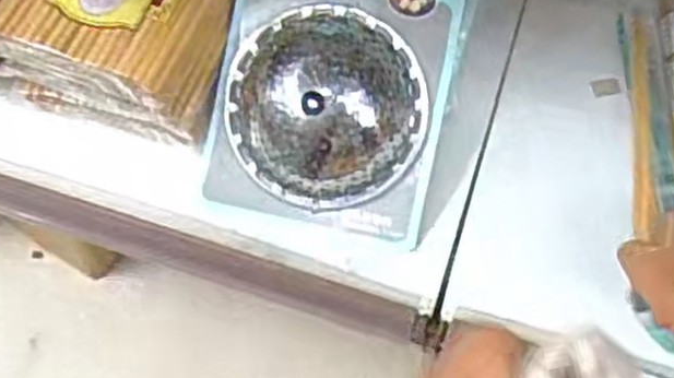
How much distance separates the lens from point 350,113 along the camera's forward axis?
1.899 feet

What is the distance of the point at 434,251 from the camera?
60.9cm

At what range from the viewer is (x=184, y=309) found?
769 mm

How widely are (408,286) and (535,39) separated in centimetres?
26.9

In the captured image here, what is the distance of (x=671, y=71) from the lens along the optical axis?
2.201ft

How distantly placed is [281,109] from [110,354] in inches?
12.18

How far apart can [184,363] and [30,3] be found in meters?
0.343

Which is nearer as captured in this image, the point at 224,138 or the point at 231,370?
the point at 224,138

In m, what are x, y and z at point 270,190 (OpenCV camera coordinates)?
(-0.049, 0.001, 0.618)

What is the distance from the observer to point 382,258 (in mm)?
605

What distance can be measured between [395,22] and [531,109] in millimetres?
189

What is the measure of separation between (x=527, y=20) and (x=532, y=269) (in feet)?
0.712

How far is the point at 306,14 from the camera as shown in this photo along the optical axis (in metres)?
0.606

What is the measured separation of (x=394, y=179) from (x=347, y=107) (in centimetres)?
6.8

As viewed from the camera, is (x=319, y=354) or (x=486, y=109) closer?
(x=486, y=109)

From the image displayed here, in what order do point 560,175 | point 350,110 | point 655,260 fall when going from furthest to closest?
1. point 560,175
2. point 350,110
3. point 655,260

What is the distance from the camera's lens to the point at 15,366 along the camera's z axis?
0.752 meters

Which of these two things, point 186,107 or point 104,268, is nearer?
point 186,107

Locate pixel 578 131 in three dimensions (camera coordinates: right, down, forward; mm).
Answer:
(212, -50, 726)

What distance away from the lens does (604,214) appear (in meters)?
0.714

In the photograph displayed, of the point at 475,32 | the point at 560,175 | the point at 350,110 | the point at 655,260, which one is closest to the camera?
the point at 655,260

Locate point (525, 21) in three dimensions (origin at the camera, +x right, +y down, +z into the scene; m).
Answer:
(0.166, -0.147, 0.723)

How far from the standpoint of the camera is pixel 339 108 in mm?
580
